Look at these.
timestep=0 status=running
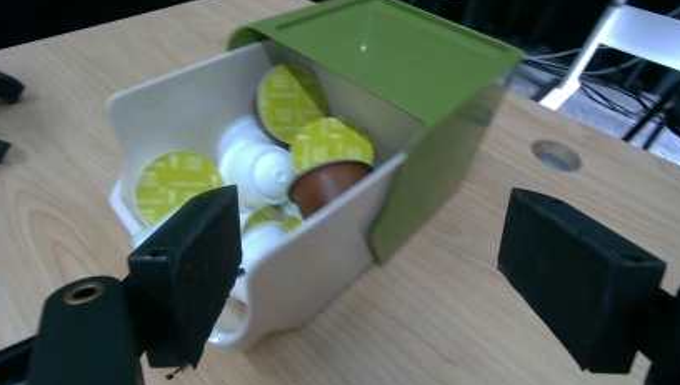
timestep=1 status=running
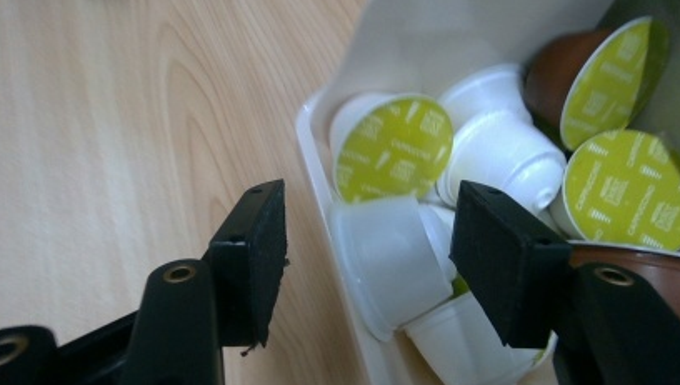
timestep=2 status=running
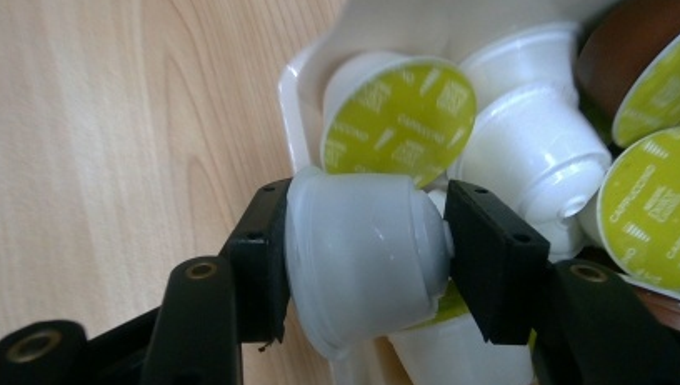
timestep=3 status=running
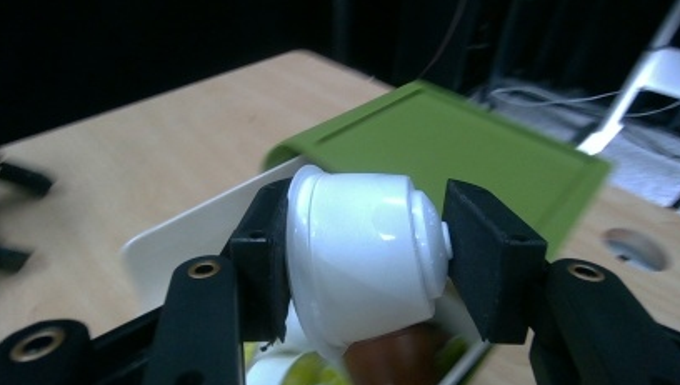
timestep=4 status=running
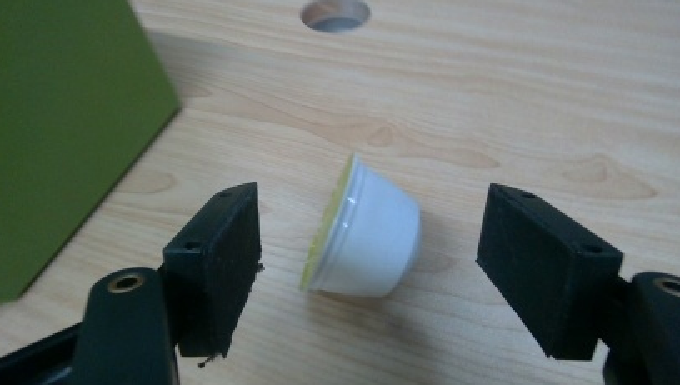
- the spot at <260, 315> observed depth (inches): 5.4
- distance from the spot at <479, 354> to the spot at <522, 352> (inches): 0.6
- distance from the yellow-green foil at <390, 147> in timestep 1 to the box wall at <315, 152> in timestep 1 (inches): 1.2
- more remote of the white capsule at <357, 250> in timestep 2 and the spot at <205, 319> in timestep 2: white capsule at <357, 250> in timestep 2
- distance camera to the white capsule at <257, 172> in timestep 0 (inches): 8.7
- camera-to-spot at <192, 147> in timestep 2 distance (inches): 6.4
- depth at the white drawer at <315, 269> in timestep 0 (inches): 7.2
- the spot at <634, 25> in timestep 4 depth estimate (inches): 9.2
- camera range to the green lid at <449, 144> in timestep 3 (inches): 8.7
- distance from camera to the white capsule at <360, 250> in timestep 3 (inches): 3.3
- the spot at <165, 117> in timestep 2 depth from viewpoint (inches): 6.4
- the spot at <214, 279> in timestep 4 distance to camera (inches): 2.7
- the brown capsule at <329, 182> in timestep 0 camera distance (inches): 7.5
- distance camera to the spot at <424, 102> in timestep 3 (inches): 10.1
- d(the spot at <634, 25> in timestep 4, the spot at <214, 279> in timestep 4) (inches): 11.7
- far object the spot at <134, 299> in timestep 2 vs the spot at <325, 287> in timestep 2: spot at <134, 299> in timestep 2
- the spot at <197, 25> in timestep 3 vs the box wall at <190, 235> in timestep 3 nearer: box wall at <190, 235> in timestep 3
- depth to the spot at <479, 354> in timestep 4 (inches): 5.0
